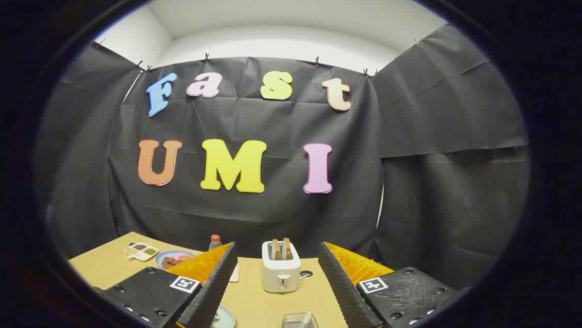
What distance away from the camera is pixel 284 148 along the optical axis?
91.2cm

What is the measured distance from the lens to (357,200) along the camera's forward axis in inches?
34.94

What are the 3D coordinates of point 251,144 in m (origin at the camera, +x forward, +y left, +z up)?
(0.882, 0.215, 0.122)

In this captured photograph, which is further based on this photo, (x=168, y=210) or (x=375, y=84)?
(x=375, y=84)

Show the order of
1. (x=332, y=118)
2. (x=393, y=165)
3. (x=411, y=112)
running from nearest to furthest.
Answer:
(x=411, y=112) < (x=393, y=165) < (x=332, y=118)

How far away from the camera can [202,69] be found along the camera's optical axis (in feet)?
2.845

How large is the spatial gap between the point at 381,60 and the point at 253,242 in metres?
1.985

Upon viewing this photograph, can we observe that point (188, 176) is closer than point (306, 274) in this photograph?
No

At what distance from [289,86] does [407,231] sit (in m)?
1.184

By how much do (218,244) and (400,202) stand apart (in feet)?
2.904

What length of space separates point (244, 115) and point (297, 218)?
71.8cm

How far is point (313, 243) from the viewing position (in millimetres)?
852

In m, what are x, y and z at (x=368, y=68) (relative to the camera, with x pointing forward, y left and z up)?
(1.082, -0.679, 0.939)

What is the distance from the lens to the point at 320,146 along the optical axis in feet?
3.041

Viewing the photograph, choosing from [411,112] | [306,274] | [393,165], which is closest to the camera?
[306,274]

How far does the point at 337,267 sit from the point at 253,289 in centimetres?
56.7

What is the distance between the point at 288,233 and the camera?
83.7 cm

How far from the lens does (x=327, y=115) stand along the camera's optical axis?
978 millimetres

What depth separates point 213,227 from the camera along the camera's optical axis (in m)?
0.764

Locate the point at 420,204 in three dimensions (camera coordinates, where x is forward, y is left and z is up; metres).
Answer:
(0.604, -0.635, -0.213)

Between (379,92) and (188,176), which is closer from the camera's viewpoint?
(188,176)

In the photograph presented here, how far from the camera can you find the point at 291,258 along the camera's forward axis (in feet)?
1.589

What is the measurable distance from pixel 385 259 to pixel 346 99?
118.6 cm
